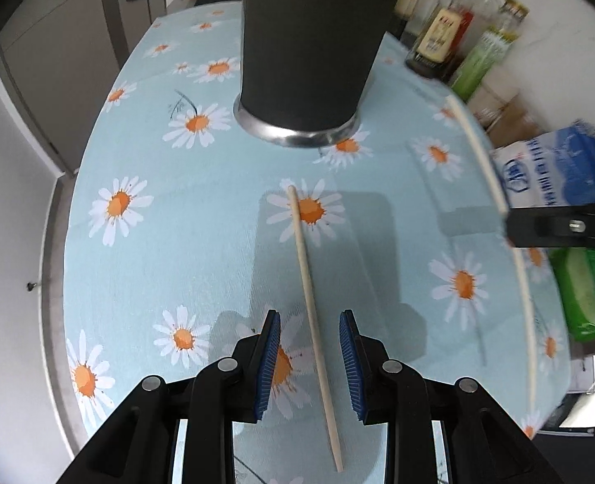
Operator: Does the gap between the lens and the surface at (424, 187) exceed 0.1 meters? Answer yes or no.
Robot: Yes
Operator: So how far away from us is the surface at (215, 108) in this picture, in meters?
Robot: About 0.211 meters
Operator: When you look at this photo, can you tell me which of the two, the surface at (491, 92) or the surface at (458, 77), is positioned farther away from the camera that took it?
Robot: The surface at (458, 77)
